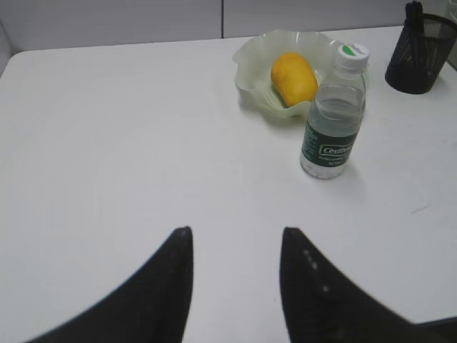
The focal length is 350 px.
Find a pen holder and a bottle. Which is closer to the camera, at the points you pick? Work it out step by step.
Pen holder: pixel (419, 56), depth: about 54.6 cm
Bottle: pixel (337, 110), depth: about 38.4 cm
Compare the depths: 38.4 < 54.6
Closer to the camera: bottle
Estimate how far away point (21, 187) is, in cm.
44.5
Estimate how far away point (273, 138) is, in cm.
51.2
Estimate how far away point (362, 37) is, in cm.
71.6
